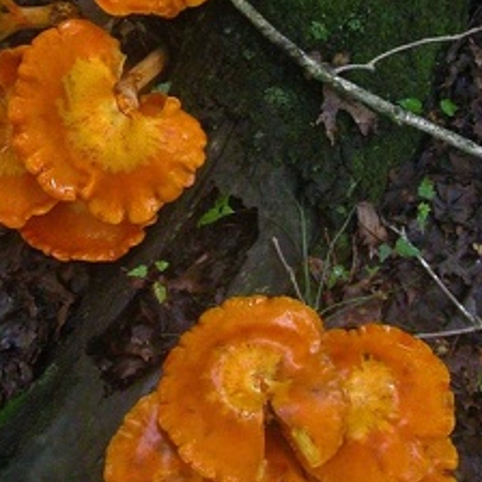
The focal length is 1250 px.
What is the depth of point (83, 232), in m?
1.315
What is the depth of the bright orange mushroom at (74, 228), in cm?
133.5
